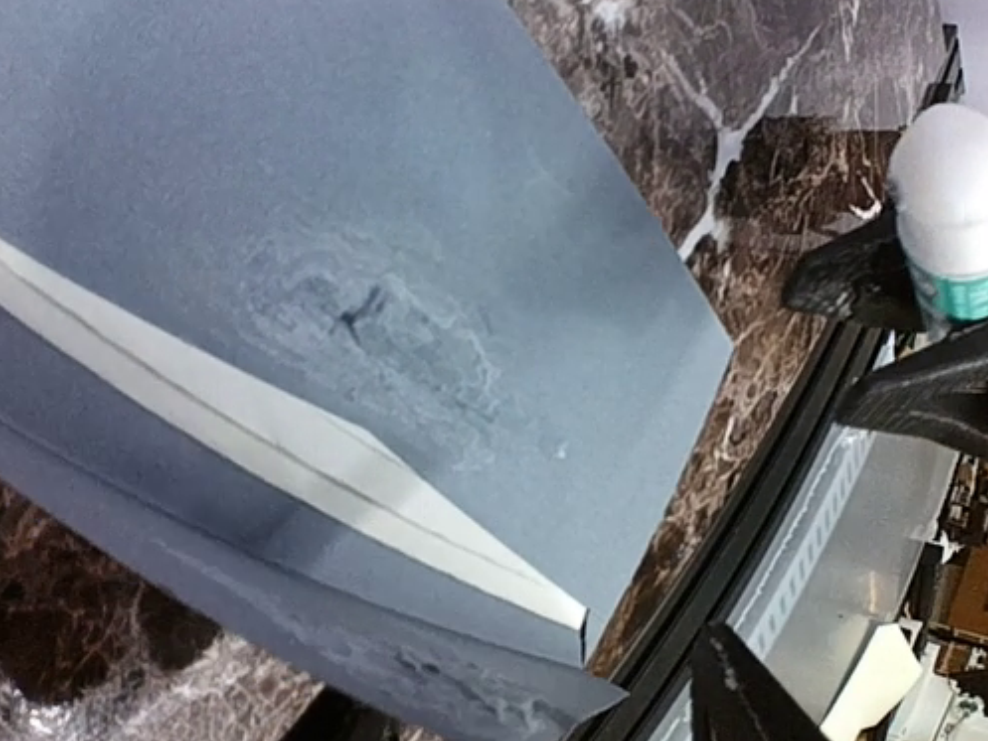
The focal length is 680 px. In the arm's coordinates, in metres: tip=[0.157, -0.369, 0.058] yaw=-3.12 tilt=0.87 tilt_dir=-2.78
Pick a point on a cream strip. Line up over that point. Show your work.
Cream strip: at (309, 453)
Spot straight below the gripper: (382, 563)
Gap right in the image ≈ -0.011 m
Gap up in the image ≈ 0.025 m
Image right, in the arm's axes = (cos(yaw), sin(yaw)) = (cos(-3.12), sin(-3.12)) = (-1.000, -0.022)
Image up, in the arm's axes = (-sin(yaw), cos(yaw)) = (0.022, -1.000)
Move = gap right · image right + gap up · image up = -0.011 · (-1.000, -0.022) + 0.025 · (0.022, -1.000) = (0.012, -0.025) m
Target = tip + move = (0.157, -0.369) + (0.012, -0.025) = (0.169, -0.394) m
Length of the move = √(0.012² + (-0.025)²) = 0.028 m
Lined up before the move (within 0.02 m)? 0.028 ≥ 0.02, so no
